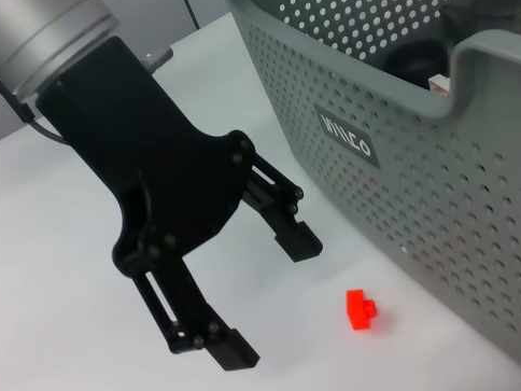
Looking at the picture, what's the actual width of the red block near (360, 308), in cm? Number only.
1.6

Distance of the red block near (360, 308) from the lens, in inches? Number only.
14.2

